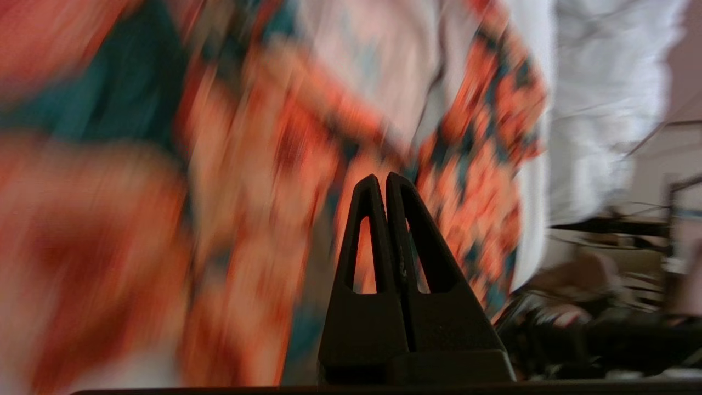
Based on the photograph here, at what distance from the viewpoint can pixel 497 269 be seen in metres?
0.467

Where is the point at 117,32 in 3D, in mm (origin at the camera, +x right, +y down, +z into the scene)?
(-113, -82, 168)

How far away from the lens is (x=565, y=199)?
1.103 m

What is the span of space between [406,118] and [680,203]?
130.3 cm

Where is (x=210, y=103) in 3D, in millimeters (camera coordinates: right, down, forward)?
(-80, -56, 199)

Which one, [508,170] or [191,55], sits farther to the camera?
[508,170]

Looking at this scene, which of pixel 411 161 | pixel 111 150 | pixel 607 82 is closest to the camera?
pixel 111 150

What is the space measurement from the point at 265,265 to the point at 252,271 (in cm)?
1.0

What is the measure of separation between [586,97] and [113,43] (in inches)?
46.23

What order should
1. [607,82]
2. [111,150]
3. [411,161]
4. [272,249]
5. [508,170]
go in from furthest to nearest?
[607,82], [508,170], [411,161], [272,249], [111,150]

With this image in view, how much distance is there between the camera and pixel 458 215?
39.4cm

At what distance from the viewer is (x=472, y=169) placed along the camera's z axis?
407 millimetres

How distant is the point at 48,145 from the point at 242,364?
15.3 cm

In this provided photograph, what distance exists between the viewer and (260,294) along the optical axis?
22.6 cm

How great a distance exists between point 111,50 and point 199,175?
0.071 metres

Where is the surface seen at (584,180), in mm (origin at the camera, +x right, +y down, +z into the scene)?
(710, -68, 1077)

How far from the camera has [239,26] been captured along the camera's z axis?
20.8 centimetres

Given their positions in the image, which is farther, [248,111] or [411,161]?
[411,161]

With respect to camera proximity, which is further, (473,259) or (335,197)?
(473,259)

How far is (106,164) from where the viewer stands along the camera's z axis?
0.545 feet

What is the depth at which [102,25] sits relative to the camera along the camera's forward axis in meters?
0.165

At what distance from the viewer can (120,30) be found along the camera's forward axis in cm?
16.9

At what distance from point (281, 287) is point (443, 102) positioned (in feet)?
0.788
